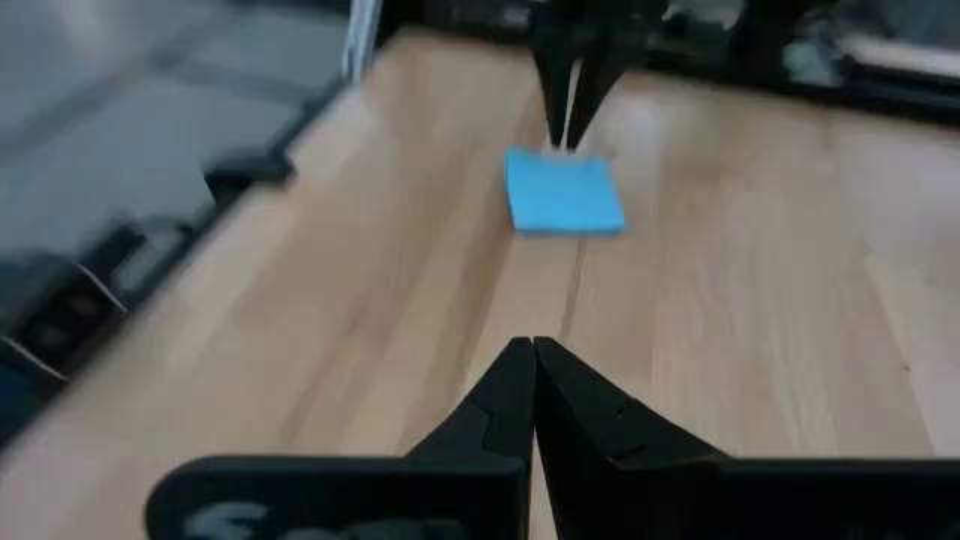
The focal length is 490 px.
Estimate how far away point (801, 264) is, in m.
0.320
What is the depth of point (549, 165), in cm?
36.3
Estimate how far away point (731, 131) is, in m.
0.424
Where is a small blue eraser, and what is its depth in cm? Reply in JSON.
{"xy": [561, 192], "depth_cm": 34.4}
